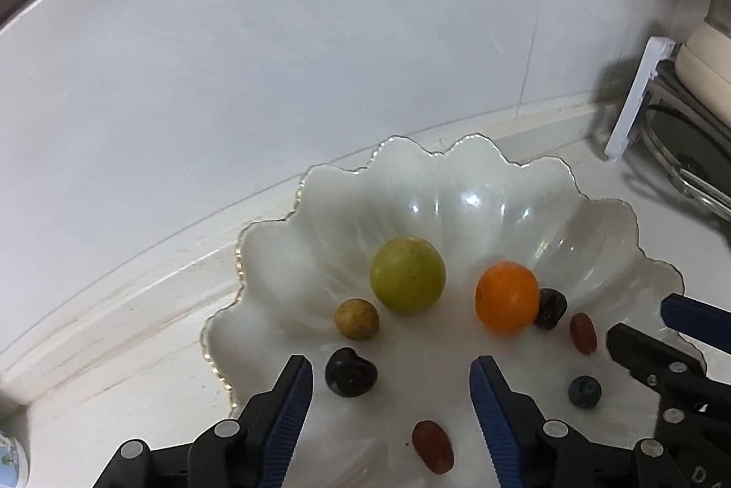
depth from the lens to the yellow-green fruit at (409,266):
20.6 centimetres.
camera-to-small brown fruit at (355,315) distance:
20.9 centimetres.
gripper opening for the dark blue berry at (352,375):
2.9 centimetres.
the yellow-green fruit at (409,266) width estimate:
4.7 centimetres.
